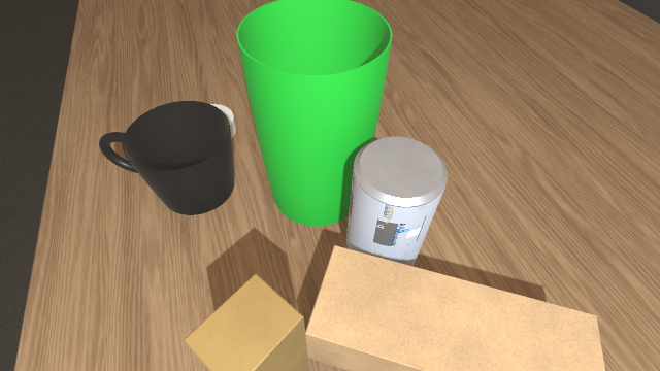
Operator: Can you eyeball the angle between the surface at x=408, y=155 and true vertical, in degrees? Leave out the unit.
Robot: 90
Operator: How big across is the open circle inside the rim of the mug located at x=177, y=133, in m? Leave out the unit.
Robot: 0.09
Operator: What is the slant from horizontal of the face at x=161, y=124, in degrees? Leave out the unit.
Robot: 84
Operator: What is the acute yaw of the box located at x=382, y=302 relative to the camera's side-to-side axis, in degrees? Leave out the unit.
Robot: 17
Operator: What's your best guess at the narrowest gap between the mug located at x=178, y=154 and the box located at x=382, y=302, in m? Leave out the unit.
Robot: 0.13
